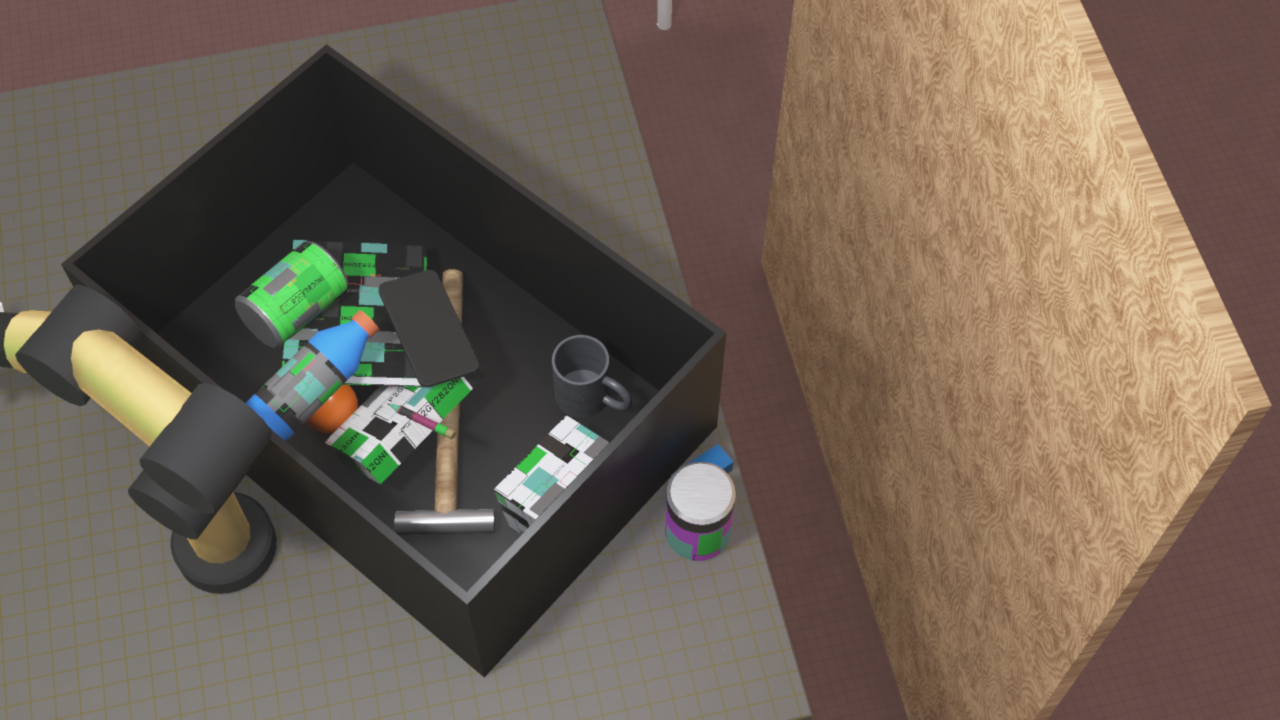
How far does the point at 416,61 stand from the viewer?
7.341ft

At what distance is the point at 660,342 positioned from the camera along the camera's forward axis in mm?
1894

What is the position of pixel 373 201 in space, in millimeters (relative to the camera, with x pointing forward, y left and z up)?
(2124, 336, 200)

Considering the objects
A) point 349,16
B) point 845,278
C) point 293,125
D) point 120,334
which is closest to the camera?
point 120,334

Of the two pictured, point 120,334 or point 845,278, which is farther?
point 845,278

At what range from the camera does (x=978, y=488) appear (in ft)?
6.703

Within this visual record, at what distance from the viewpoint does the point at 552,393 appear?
6.535 feet

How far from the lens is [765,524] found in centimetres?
280.8

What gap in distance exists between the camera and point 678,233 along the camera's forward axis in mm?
3090

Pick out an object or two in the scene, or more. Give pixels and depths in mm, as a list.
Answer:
- can (699,511): 1802 mm
- bottle (312,375): 1804 mm

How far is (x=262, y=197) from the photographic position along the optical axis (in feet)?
6.682

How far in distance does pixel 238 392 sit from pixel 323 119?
0.346m

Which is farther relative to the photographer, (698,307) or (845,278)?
(698,307)

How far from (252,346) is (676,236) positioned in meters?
1.209

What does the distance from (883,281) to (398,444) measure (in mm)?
750

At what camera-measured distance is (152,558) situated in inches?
74.44

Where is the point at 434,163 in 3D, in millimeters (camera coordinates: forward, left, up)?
(1976, 241, 230)

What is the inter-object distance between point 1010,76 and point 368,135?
79.8cm
